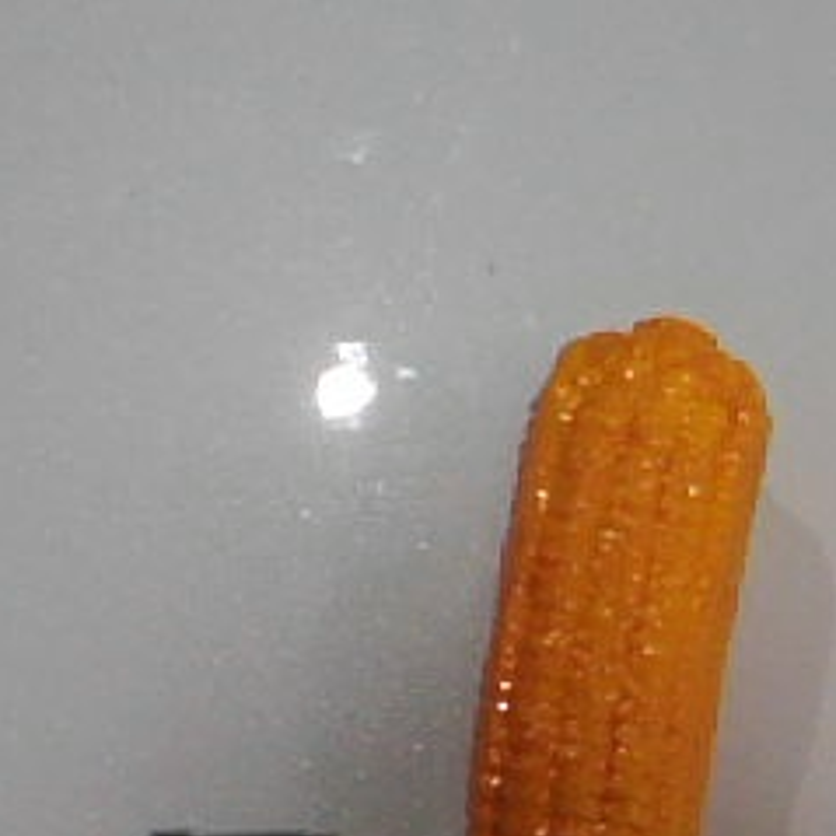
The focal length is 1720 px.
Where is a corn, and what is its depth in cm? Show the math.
Location: (652, 424)
Opposite edges: (485, 677), (716, 717)
Size in the image = sqrt((716 - 485)^2 + (717 - 677)^2) = 234 px
Physical size ≈ 4.1 cm
Depth = focal length * physical size / size in the image = 1720 * 4.1 / 234 = 30.1 cm
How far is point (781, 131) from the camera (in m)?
0.389
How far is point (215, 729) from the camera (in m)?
0.340
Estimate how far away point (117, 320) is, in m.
0.385
